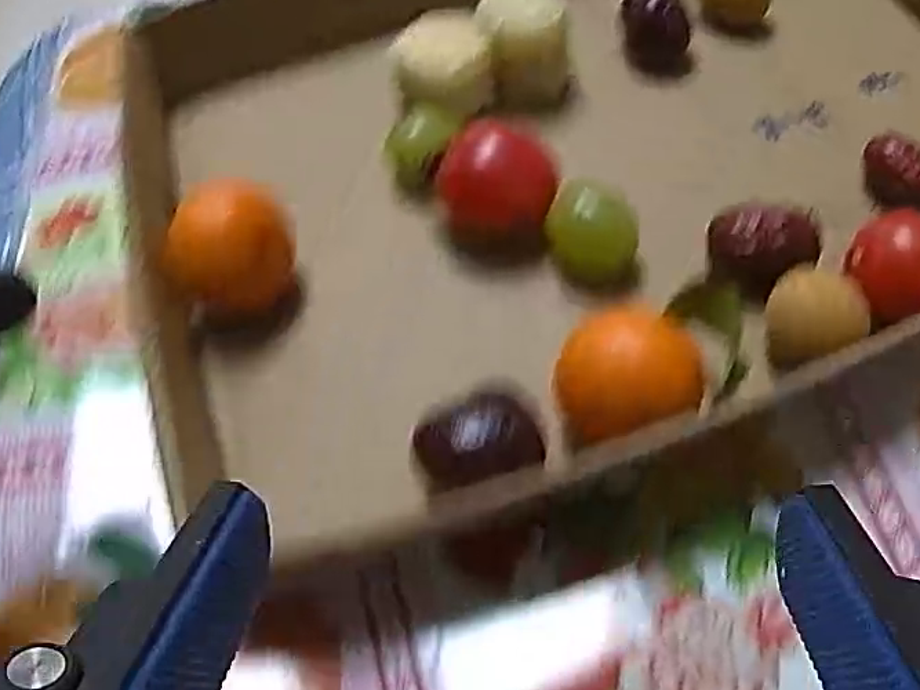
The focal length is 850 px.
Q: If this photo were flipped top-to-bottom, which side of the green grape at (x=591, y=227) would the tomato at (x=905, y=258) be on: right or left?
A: right
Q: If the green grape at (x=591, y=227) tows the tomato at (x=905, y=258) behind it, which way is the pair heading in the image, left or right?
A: left
